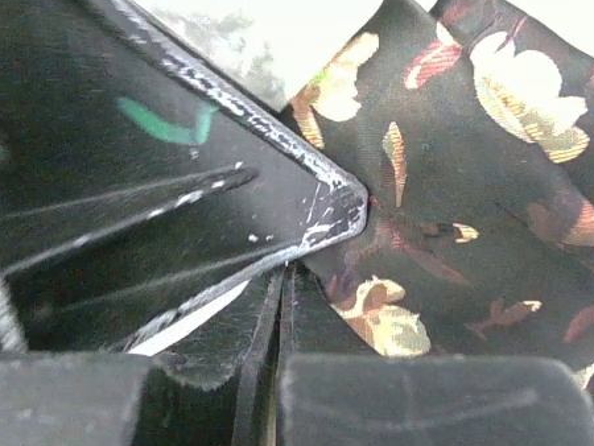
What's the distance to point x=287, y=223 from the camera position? 115 millimetres
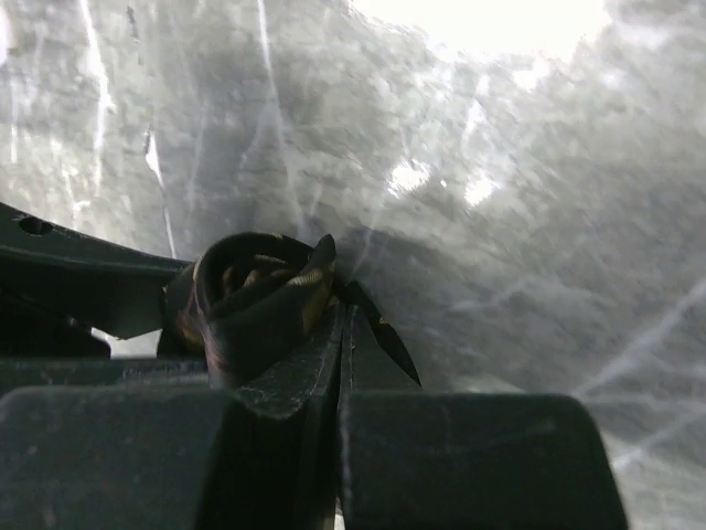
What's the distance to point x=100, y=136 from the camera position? 223 millimetres
